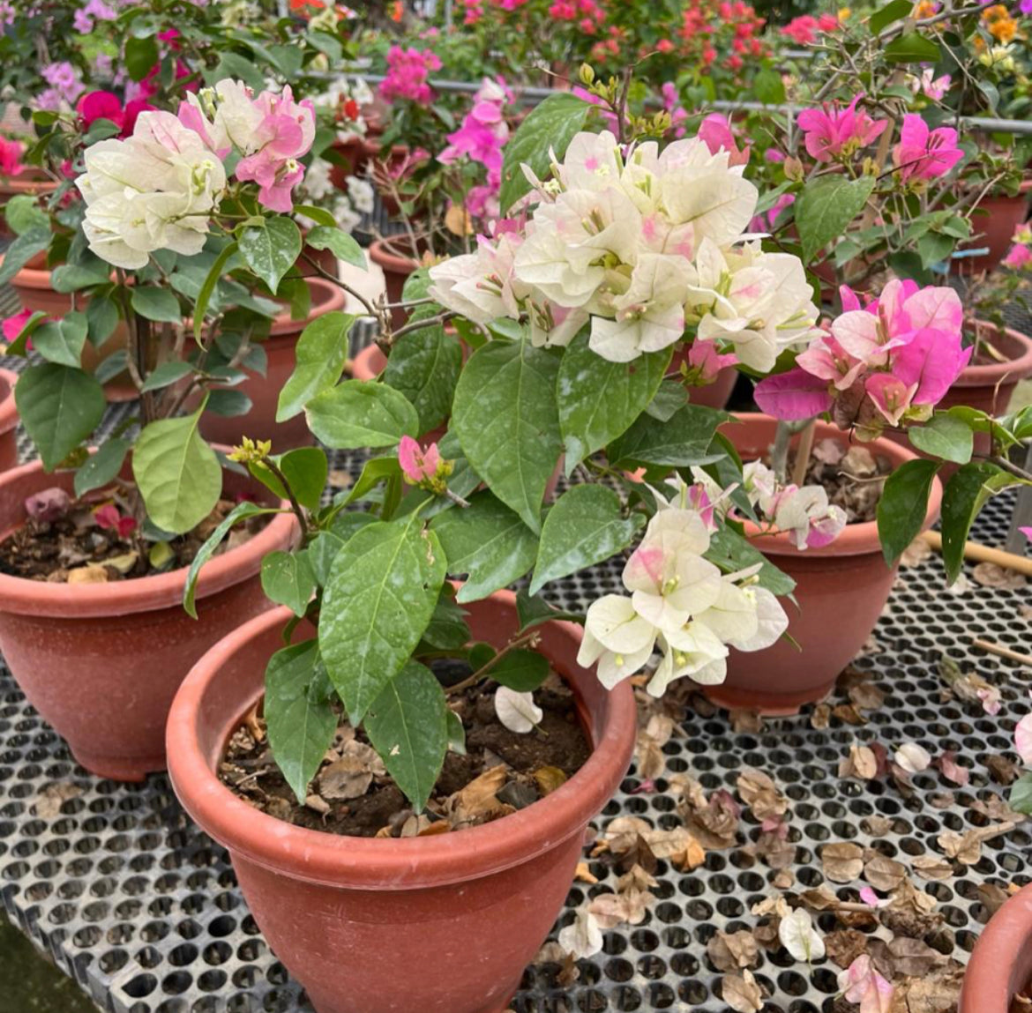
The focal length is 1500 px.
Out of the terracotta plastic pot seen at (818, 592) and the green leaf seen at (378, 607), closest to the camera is the green leaf.
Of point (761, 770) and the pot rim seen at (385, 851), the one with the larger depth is point (761, 770).
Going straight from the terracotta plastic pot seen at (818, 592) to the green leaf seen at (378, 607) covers 44 centimeters.
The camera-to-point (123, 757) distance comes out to 100 centimeters.
